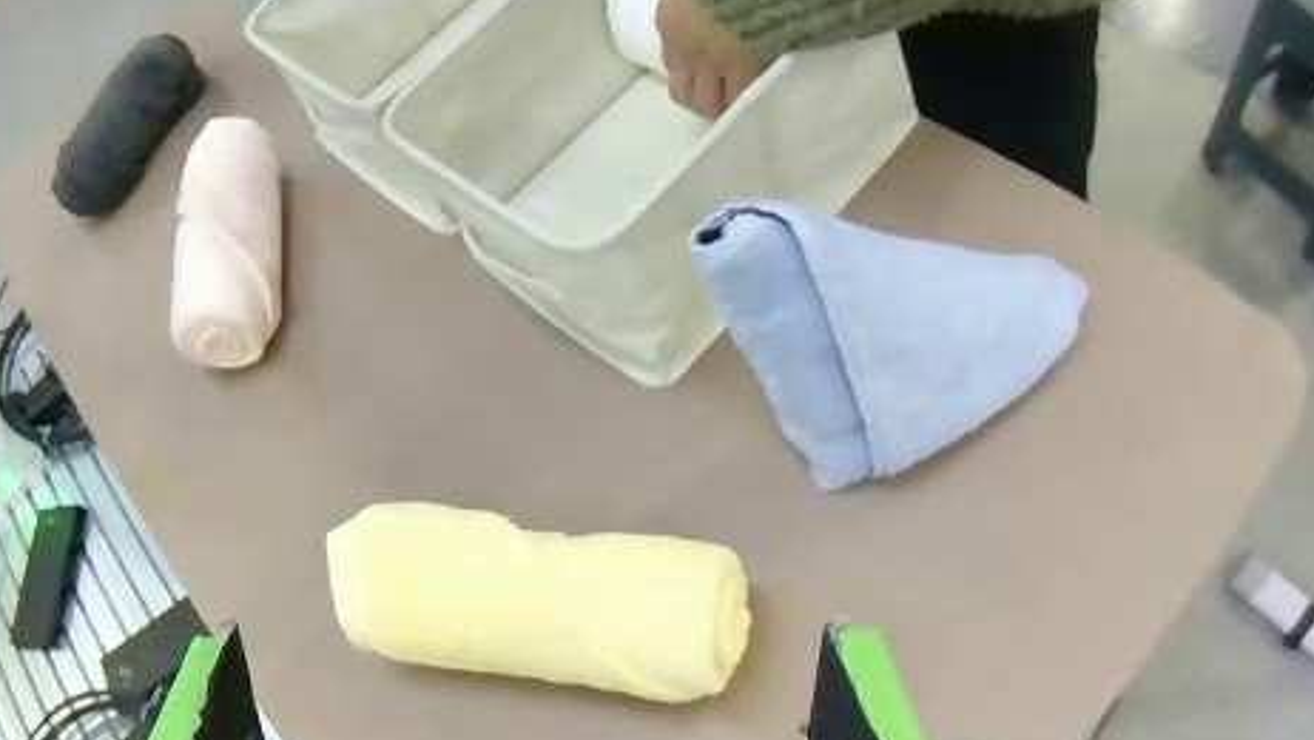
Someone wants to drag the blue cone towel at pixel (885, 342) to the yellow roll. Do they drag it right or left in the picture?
left
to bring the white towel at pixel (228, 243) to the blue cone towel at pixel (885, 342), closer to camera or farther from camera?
closer
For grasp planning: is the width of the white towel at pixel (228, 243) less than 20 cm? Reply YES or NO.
YES
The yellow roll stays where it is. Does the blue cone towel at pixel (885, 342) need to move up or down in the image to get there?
down
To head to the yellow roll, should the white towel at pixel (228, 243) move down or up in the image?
down
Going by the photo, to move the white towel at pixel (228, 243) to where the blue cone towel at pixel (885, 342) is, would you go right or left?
right
